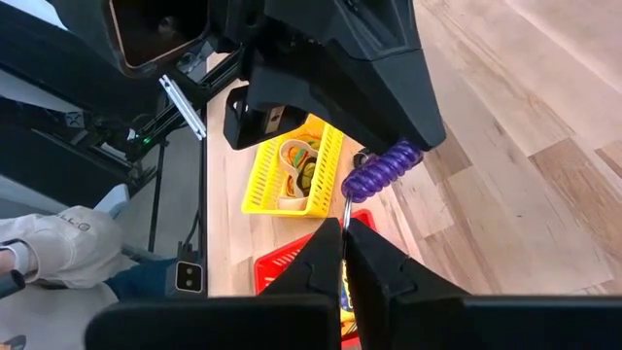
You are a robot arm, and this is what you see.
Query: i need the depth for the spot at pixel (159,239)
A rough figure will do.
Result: 223 centimetres
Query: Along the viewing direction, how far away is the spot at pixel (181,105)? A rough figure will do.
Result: 69 centimetres
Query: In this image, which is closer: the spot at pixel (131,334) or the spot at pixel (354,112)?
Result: The spot at pixel (131,334)
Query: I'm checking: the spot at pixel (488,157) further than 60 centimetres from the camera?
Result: Nope
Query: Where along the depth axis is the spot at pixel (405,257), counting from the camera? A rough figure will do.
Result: 8 centimetres
